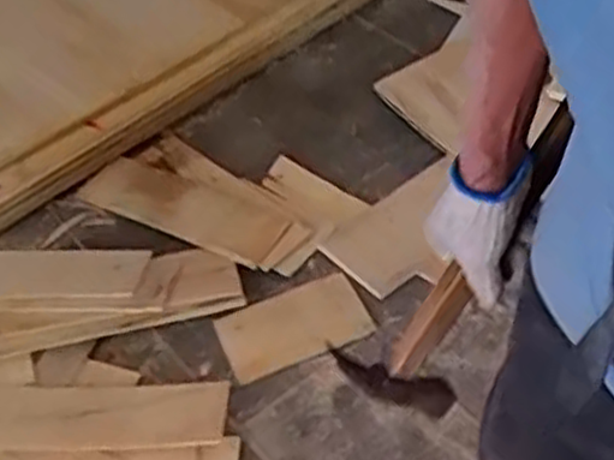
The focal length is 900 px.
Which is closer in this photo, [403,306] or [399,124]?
[403,306]

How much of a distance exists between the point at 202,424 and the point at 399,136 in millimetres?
751

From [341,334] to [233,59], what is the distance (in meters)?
0.698

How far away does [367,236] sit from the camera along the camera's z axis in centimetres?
170.3

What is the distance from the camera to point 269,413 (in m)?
1.468

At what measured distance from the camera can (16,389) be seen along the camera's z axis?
149.1cm

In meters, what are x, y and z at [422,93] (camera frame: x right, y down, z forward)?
(0.247, -0.294, 1.915)

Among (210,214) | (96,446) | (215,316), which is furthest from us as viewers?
(210,214)

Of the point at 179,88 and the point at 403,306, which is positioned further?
the point at 179,88

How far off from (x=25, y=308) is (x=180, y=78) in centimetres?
59.1

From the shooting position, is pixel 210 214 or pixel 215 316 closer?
pixel 215 316

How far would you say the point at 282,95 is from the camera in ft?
6.396

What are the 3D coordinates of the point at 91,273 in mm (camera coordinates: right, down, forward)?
(-394, 79, 1648)

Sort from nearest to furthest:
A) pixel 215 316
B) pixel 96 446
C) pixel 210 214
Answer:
pixel 96 446 → pixel 215 316 → pixel 210 214

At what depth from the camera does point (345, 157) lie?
6.043 ft

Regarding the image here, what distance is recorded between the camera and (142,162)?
1.891m

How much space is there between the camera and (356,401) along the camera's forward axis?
1481mm

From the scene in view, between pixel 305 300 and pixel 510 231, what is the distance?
2.988 ft

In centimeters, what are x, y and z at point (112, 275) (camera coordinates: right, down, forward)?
(-35.4, 8.3, 163.4)

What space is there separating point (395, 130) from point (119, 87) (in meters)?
0.993

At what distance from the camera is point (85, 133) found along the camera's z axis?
1.794 m

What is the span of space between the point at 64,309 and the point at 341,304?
19.41 inches

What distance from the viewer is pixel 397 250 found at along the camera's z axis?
1.690 metres
